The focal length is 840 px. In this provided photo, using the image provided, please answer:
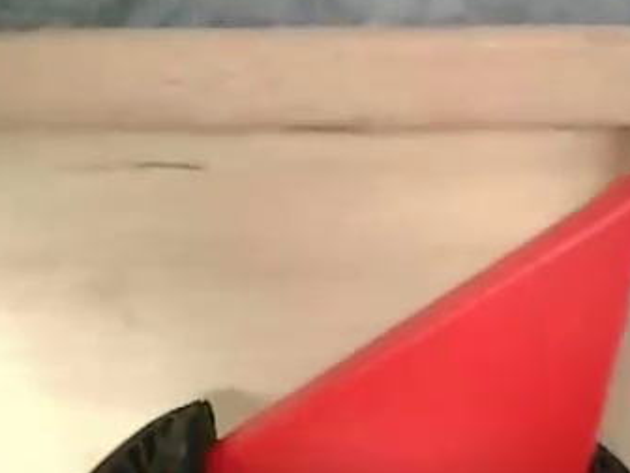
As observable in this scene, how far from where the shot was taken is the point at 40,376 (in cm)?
13.4

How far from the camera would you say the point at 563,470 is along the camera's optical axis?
112 mm

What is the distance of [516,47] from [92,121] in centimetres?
5.7

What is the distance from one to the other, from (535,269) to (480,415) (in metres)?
0.021

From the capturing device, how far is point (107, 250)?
127 millimetres

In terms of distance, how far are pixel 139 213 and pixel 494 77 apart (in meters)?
0.053

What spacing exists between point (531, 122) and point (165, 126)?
50mm

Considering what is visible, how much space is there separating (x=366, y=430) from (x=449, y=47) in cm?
5.2

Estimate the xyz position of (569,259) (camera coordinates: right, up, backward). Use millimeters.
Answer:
(33, -3, -109)

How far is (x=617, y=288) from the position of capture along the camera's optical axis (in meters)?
0.109

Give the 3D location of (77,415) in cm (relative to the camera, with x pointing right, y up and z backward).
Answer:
(-3.8, -2.9, -13.6)

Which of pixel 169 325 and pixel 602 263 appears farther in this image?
pixel 169 325

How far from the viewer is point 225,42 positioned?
0.367ft

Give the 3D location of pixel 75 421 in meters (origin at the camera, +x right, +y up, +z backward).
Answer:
(-0.039, -0.030, -0.137)

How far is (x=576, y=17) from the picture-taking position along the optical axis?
4.66 inches

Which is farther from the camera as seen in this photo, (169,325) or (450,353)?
(169,325)

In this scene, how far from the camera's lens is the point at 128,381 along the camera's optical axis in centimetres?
13.4

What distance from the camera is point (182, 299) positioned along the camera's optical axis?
0.129 meters

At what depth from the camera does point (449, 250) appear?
0.413 ft

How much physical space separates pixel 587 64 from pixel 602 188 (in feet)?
0.062
